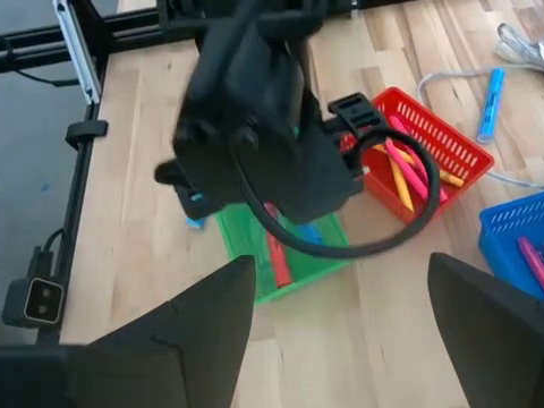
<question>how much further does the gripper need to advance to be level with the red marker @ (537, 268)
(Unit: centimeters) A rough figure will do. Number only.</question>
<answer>24</answer>
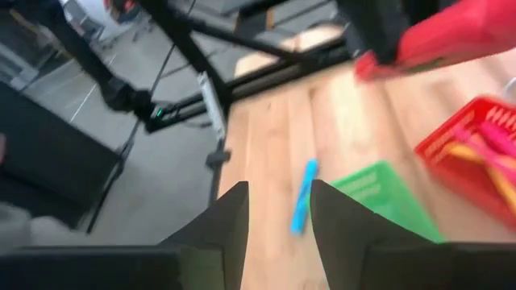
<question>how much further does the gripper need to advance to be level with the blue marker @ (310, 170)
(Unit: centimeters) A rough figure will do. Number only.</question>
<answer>29</answer>
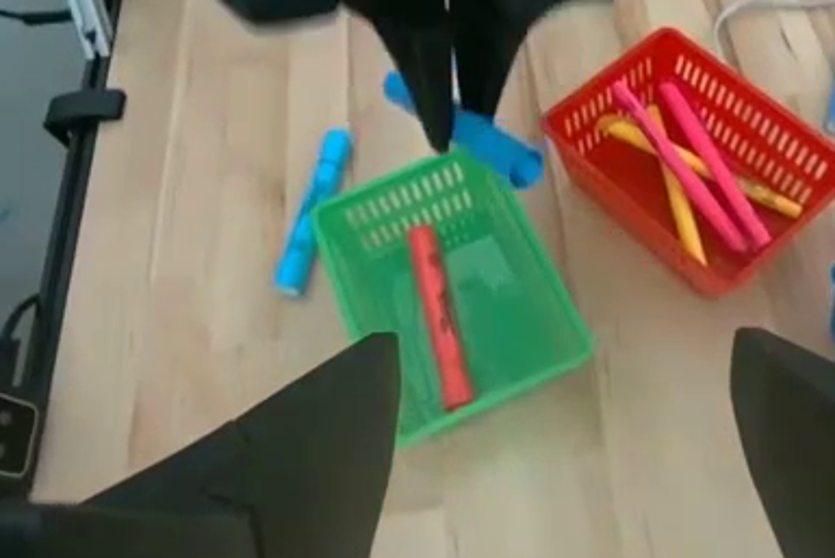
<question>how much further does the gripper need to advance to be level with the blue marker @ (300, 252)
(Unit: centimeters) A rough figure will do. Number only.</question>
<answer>32</answer>
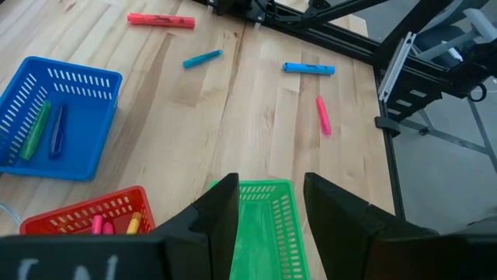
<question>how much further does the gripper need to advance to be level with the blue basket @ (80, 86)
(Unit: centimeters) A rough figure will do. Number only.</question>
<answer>26</answer>
